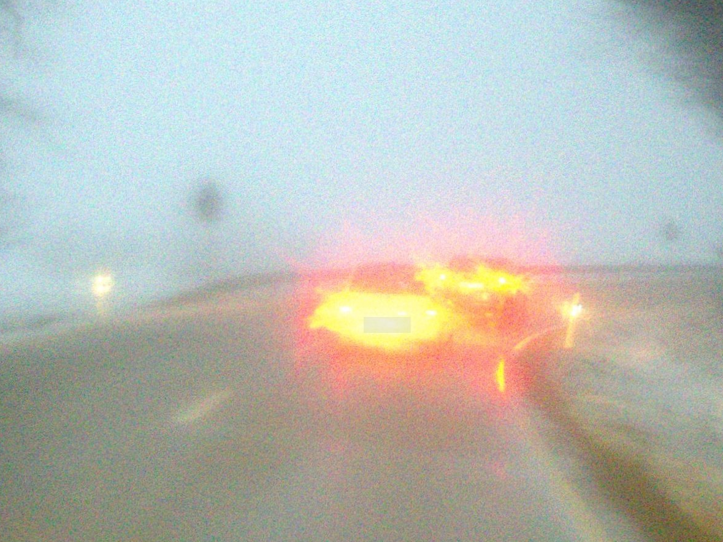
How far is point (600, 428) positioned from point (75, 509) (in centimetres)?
841

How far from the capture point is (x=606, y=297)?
119ft

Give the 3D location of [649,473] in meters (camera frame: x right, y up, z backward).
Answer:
(2.09, -1.46, -15.29)

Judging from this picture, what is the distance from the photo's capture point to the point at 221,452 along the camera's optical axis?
15708 millimetres

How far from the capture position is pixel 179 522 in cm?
1184

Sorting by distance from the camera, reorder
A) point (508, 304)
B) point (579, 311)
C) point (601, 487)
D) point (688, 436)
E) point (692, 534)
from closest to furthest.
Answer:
1. point (692, 534)
2. point (601, 487)
3. point (688, 436)
4. point (579, 311)
5. point (508, 304)

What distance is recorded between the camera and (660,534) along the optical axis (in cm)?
1214

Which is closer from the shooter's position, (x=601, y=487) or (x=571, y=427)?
(x=601, y=487)

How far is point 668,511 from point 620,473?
7.70 ft

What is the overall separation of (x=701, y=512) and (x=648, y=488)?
5.06ft

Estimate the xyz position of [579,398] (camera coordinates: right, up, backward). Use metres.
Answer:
(2.34, -1.36, -22.50)

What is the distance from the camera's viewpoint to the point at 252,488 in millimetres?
13668

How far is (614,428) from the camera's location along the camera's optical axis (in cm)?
1901

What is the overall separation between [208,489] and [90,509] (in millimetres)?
1724

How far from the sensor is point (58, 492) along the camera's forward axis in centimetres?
1284

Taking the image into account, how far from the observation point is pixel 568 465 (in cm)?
1588

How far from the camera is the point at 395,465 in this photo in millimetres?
15481

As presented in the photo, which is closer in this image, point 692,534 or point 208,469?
point 692,534

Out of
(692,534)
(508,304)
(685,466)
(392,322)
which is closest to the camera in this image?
(692,534)

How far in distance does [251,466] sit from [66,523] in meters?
3.35

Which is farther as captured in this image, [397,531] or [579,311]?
[579,311]

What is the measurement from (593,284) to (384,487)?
22570mm

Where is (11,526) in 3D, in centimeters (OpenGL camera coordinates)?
(-189, -137, -1134)
